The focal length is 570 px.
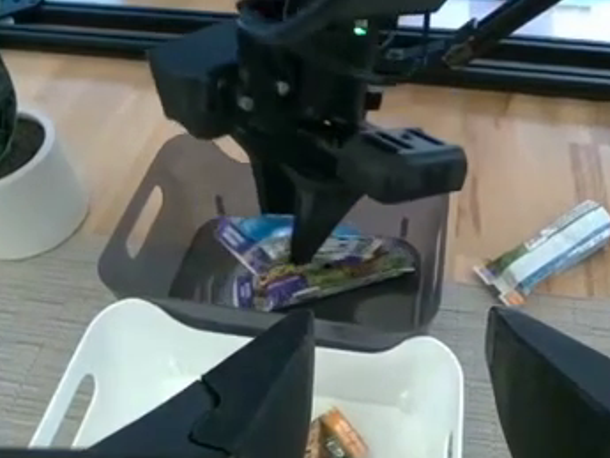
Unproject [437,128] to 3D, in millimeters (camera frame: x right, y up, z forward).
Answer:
(126, 95, 536)

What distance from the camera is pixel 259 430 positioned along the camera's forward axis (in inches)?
2.71

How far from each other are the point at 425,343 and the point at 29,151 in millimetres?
325

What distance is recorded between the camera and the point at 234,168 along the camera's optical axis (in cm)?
44.9

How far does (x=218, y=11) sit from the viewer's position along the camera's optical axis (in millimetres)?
663

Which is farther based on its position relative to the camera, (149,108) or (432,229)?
(149,108)

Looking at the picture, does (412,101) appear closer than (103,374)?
No

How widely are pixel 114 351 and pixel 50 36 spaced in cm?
45.6

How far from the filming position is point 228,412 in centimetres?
6.7

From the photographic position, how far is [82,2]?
684 millimetres

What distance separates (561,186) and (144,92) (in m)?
0.41

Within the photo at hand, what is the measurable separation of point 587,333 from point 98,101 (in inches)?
19.60

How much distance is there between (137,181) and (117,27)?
0.826 ft

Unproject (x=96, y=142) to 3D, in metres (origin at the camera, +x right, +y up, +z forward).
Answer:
(-0.196, 0.082, 0.549)

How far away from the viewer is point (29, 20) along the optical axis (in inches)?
26.83

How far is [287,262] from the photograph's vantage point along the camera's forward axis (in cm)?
38.2

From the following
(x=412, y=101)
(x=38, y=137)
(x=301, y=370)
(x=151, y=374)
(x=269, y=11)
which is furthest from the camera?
(x=412, y=101)

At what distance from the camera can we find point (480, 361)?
37.9 cm

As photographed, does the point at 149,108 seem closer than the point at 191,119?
No

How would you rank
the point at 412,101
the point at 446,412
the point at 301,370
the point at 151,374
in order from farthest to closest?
1. the point at 412,101
2. the point at 151,374
3. the point at 446,412
4. the point at 301,370

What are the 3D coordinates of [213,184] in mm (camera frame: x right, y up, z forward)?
(-71, 34, 449)

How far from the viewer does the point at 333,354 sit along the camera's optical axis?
32.4 cm

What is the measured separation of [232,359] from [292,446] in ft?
0.05
